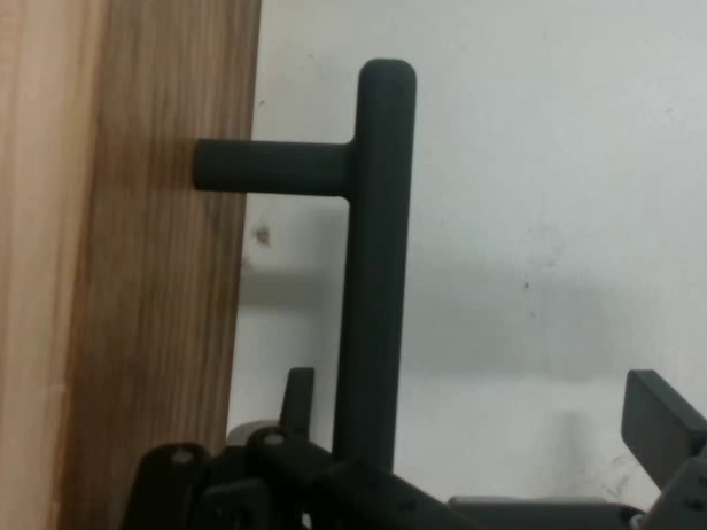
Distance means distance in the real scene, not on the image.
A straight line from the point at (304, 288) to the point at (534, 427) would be 9.0 cm long.
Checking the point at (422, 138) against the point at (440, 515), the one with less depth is the point at (440, 515).
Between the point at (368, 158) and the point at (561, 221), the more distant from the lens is the point at (561, 221).
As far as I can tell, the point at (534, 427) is 23.2 cm from the camera.
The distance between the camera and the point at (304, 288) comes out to 24.4 cm.
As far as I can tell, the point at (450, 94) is 24.6 cm from the camera.
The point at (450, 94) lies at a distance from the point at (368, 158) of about 11.3 cm.
